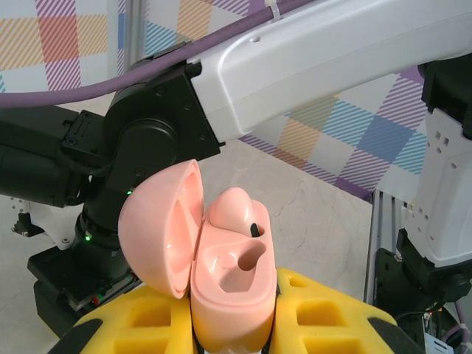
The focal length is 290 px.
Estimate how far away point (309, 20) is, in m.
0.16
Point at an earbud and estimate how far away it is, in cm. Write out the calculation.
Location: (231, 213)
Edges: (232, 231), (243, 189)
Span in pixels = √((243 - 232)² + (231 - 189)²) = 43 px
Actual span ≈ 1.3 cm
Distance = focal length × actual span / span in pixels = 290 × 1.3 / 43 = 8.8 cm
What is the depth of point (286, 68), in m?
0.17
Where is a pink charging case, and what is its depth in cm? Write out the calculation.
Location: (174, 250)
Edges: (145, 180), (272, 319)
Span in pixels = √((272 - 145)² + (319 - 180)²) = 188 px
Actual span ≈ 4.3 cm
Distance = focal length × actual span / span in pixels = 290 × 4.3 / 188 = 6.6 cm
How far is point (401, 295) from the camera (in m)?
0.41
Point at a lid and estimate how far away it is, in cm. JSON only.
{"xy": [159, 221], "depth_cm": 5.9}
